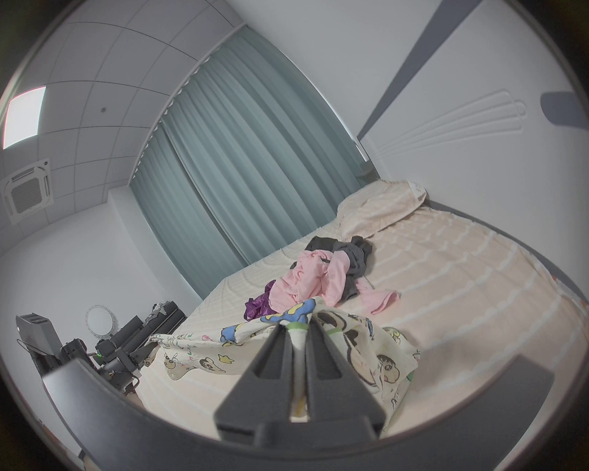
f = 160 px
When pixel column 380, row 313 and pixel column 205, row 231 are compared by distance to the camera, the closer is pixel column 380, row 313.
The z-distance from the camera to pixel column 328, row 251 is 55.0 cm.
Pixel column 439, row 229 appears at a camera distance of 38.9 cm.
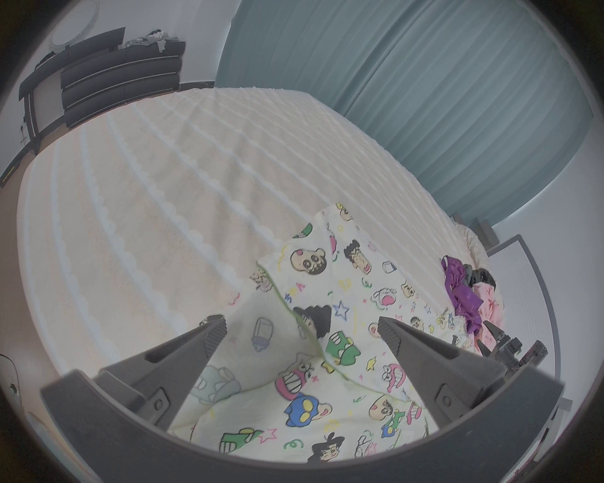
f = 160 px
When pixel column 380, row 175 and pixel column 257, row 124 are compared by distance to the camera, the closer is pixel column 257, row 124.
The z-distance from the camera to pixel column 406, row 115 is 89.7 cm.
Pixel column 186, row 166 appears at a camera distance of 21.5 cm.
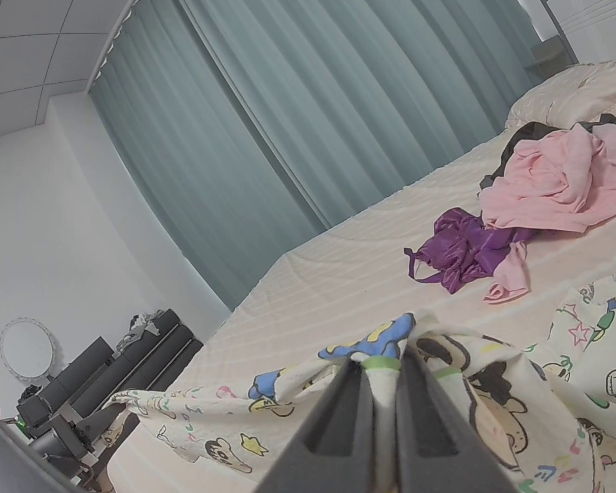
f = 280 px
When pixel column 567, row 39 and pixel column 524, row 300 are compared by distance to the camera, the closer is pixel column 524, row 300.
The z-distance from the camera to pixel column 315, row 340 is 65.8 cm.
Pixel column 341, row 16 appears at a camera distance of 125.8 cm.
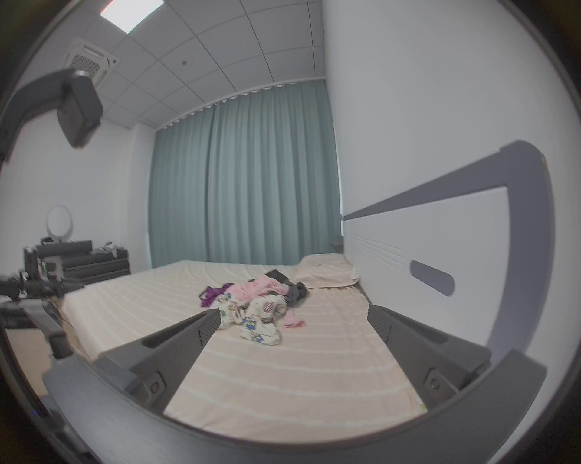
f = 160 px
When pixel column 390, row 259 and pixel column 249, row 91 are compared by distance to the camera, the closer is pixel column 390, row 259.
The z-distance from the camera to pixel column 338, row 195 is 177.0 cm.
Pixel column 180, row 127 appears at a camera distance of 215.8 cm.
